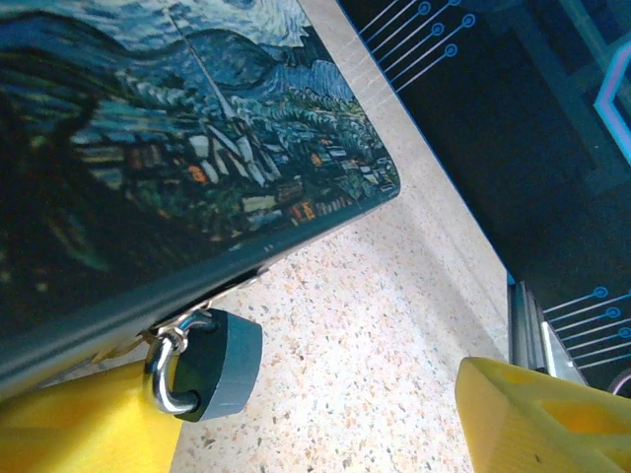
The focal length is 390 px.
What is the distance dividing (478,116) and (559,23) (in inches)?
5.80

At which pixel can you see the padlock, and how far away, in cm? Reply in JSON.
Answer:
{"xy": [211, 363], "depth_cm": 8.5}

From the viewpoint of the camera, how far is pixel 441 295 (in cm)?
31.4

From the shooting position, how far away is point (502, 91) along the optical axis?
55.4cm

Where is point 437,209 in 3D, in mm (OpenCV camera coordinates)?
(137, -30, 433)

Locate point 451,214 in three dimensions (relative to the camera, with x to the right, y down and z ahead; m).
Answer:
(0.166, -0.027, 0.470)

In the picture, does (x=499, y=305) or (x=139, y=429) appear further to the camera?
(x=499, y=305)

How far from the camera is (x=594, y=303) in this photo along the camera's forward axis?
0.58 metres

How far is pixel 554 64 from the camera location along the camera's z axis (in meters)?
0.52

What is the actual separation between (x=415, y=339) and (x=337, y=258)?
0.256 ft

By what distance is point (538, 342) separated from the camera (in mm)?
507

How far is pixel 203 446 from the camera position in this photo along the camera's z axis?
11.2 cm

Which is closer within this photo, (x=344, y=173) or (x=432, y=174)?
(x=344, y=173)

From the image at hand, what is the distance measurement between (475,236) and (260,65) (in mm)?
485

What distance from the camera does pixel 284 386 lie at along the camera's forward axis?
0.15m

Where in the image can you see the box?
(148,148)

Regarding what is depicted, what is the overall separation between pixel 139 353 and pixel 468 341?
27.3 centimetres

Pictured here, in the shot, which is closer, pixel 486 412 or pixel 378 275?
pixel 486 412

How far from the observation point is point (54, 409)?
6.8 cm
